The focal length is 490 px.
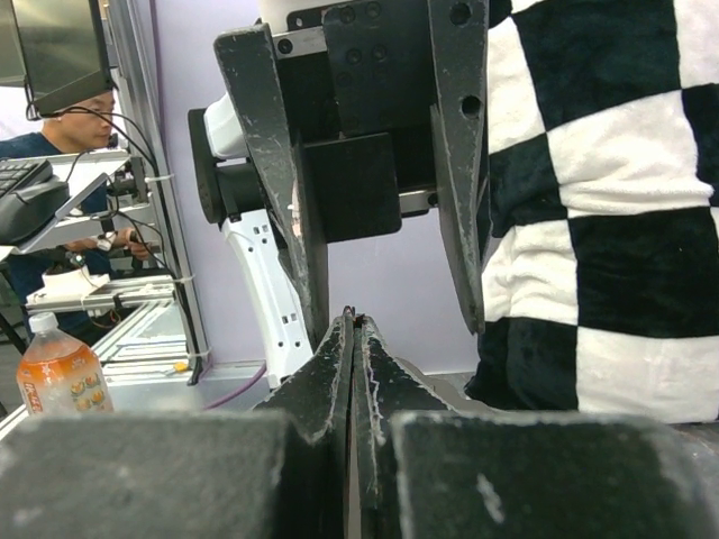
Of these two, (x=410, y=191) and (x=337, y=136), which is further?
(x=410, y=191)

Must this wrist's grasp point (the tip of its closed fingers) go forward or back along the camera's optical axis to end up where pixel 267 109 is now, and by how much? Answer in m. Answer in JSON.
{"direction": "forward", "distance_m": 0.031}

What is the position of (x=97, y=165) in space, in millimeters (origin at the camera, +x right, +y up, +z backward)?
(-317, 126, -584)

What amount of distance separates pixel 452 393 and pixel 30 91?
2.731ft

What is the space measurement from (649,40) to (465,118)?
1.615ft

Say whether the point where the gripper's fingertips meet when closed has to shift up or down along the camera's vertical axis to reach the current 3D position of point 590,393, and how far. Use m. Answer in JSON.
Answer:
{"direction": "down", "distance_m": 0.139}

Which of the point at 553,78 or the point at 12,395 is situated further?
the point at 12,395

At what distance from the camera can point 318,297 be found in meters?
0.17

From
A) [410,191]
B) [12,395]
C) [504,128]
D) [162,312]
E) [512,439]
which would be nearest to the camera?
[512,439]

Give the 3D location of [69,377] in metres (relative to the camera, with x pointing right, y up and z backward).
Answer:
(-0.381, -0.142, -0.633)

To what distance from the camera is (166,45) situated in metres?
0.73

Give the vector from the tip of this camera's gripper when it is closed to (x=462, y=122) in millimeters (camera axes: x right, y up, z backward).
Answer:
(39, 71, -27)

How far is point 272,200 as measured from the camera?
0.589 ft

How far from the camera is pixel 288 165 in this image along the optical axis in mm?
180

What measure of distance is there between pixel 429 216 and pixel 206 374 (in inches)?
18.91

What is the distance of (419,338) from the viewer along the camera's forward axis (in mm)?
860

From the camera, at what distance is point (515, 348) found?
2.183 ft

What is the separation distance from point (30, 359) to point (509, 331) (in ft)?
2.10

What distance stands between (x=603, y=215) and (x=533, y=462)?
0.61 m

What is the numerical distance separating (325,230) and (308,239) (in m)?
0.06

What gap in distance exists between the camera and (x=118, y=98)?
0.75 metres

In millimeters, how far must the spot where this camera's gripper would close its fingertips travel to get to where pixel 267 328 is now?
390

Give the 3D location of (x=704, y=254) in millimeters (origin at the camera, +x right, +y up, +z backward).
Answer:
(393, 17, -547)

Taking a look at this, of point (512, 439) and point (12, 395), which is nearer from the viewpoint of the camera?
point (512, 439)

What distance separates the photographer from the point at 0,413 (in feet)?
7.31

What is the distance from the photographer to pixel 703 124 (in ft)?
1.80

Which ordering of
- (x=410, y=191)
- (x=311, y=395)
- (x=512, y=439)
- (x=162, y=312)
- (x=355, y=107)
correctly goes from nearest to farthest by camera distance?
(x=512, y=439) < (x=311, y=395) < (x=355, y=107) < (x=410, y=191) < (x=162, y=312)
